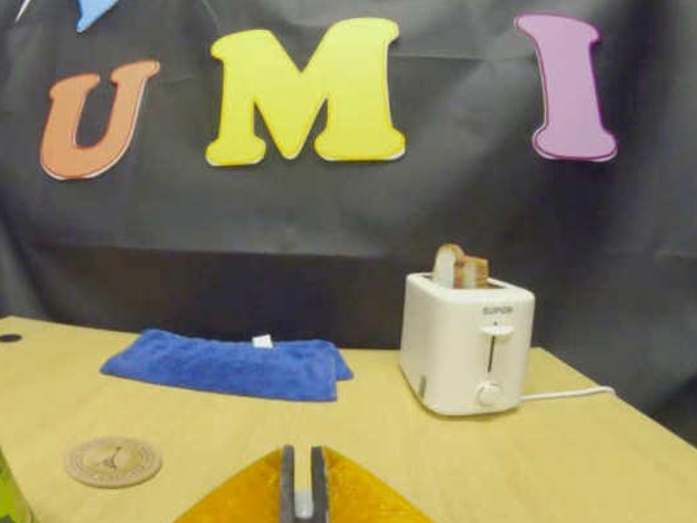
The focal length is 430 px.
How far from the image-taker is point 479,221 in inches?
27.70

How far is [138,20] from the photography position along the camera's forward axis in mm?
846

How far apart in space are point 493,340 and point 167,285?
2.102 ft

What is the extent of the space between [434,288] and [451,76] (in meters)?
0.449

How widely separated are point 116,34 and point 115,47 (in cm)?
5.6

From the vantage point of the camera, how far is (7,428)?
305mm

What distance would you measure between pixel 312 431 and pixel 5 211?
1.102 meters

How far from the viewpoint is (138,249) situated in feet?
2.669

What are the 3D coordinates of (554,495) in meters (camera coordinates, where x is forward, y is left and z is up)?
(0.280, -0.183, -0.216)

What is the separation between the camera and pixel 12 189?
88.9cm

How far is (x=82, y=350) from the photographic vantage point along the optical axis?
62.0cm

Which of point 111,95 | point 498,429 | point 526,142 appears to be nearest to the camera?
point 498,429

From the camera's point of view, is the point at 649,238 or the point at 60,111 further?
the point at 60,111

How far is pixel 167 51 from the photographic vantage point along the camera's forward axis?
2.691 ft

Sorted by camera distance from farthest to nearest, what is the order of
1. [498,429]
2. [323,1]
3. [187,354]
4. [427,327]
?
[323,1], [187,354], [427,327], [498,429]

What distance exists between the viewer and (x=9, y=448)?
27.2cm

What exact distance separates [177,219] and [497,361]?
652 millimetres

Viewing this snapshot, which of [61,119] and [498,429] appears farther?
[61,119]

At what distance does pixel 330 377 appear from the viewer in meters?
0.572

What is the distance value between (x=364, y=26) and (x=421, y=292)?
1.922ft

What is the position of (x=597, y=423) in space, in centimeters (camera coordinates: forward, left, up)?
(41.6, -30.7, -20.8)

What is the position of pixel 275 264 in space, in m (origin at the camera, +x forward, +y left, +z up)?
(0.766, 0.131, -0.004)

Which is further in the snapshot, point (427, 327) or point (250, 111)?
point (250, 111)
